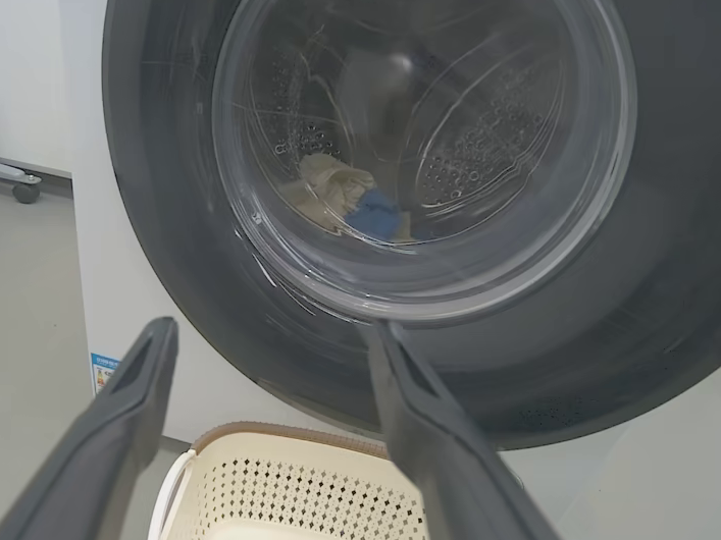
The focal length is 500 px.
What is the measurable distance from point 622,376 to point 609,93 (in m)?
0.219

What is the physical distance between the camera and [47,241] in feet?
3.294

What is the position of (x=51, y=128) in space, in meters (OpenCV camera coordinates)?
(-0.729, -0.337, 1.069)

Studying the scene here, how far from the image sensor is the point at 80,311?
84.3 centimetres

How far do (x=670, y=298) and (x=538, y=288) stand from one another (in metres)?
0.090

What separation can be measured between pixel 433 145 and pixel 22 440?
0.634m

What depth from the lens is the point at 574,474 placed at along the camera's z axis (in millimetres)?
576

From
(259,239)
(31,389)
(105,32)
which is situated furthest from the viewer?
(31,389)

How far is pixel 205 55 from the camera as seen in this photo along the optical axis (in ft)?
1.284

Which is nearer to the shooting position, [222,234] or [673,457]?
[222,234]

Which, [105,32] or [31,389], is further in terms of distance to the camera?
[31,389]

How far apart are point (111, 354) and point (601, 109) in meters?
0.556

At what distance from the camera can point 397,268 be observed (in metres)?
0.496

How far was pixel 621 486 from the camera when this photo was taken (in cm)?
78.4

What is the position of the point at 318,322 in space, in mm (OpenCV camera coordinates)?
(-41, 52, 483)

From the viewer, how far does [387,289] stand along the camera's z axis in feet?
1.631

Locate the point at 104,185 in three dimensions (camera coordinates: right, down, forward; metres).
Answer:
(-0.249, -0.082, 0.453)

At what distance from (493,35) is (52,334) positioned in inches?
30.92

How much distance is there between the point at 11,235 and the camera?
0.993 metres

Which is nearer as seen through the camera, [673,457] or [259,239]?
[259,239]

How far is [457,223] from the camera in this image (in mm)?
493

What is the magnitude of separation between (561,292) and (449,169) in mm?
145

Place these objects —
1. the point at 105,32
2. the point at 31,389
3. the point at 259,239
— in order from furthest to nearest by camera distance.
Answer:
the point at 31,389
the point at 259,239
the point at 105,32
